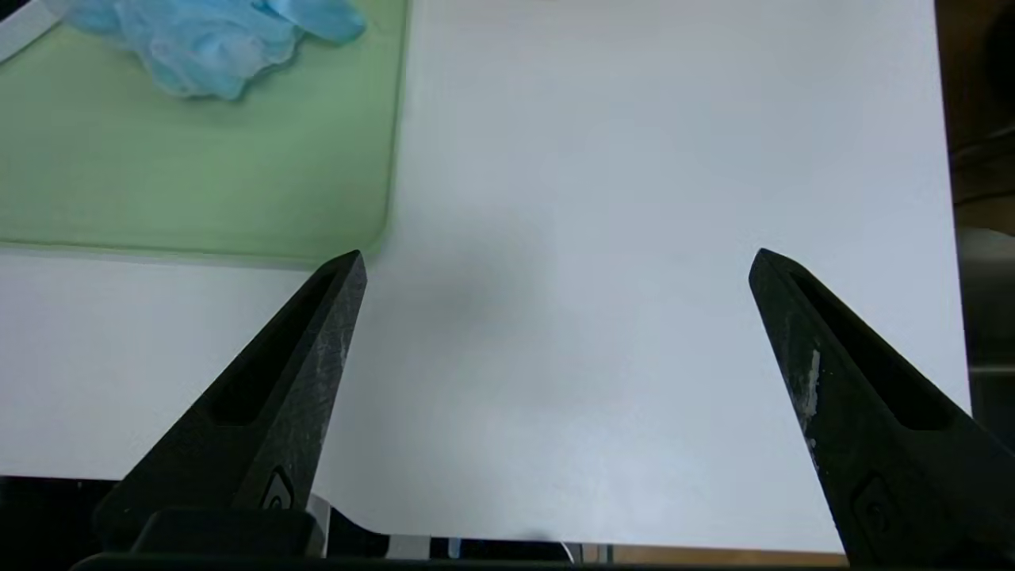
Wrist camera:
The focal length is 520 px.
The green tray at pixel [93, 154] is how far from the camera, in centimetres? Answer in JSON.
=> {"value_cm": 35.0}
